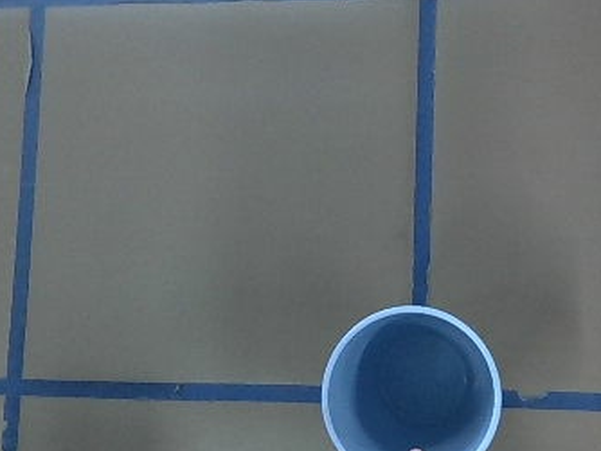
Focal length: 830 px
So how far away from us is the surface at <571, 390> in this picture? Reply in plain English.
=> Depth: 17.5 inches.
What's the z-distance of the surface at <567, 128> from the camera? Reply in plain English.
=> 18.1 inches.
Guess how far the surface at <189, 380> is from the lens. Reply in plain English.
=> Its depth is about 19.5 inches.
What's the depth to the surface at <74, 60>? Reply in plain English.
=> I'd estimate 20.9 inches.
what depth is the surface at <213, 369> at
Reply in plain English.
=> Roughly 19.4 inches from the viewpoint.
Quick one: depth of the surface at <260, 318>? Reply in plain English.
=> Depth: 19.3 inches.
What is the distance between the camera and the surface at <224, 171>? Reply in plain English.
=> The surface at <224, 171> sits about 19.8 inches away.
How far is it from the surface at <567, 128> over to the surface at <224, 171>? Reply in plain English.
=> I'd say 8.0 inches.
